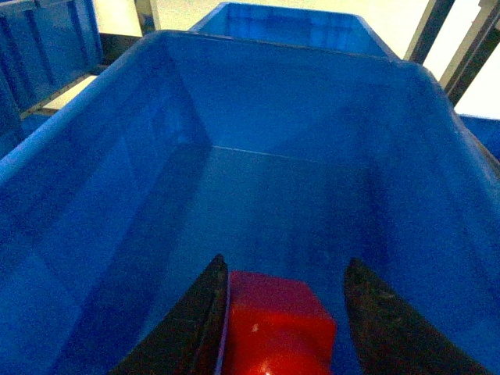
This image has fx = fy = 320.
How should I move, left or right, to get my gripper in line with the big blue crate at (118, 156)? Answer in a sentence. For the big blue crate at (118, 156), it's left.
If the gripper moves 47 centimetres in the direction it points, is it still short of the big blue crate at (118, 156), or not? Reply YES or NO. NO.
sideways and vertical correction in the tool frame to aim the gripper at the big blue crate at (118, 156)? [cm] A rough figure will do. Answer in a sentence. You'd move 14 centimetres to the left and 5 centimetres down.
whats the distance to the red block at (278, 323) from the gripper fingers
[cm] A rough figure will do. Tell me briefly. My estimate: 2 centimetres.
